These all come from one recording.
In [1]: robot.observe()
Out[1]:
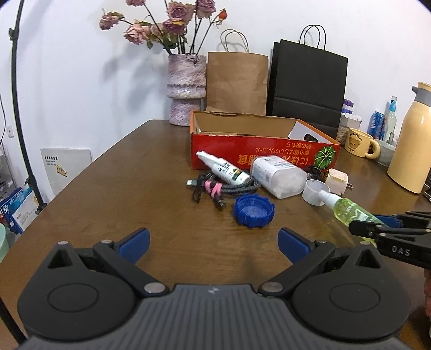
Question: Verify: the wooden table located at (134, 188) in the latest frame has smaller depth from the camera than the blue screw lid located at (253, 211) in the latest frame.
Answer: No.

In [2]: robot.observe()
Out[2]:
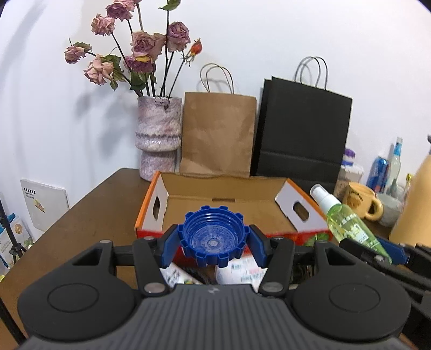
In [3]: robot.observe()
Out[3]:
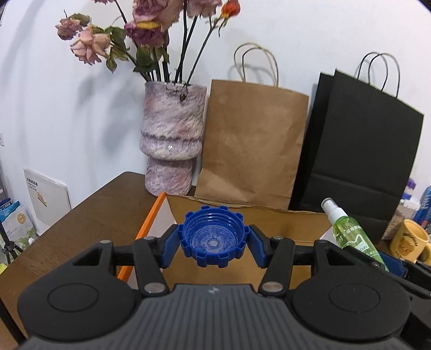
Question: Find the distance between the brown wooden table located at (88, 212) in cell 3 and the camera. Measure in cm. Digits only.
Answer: 33.2

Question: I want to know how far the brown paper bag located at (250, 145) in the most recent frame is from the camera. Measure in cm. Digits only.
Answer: 39.0

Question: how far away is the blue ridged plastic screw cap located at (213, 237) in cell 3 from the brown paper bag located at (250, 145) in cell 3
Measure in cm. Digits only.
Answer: 27.8

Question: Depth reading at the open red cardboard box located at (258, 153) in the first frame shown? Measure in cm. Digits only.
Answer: 37.4

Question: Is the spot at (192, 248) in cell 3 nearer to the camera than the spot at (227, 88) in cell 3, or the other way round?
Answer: spot at (192, 248) in cell 3

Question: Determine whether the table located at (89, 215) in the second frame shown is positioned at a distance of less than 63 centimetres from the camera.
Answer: Yes.

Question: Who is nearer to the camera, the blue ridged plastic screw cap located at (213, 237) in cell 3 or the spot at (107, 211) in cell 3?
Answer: blue ridged plastic screw cap located at (213, 237) in cell 3

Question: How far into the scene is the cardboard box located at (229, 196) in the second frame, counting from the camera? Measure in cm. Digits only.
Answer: 50.3

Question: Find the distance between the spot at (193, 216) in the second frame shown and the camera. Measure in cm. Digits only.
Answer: 15.2

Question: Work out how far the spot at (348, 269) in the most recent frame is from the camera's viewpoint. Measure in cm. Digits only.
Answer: 6.1

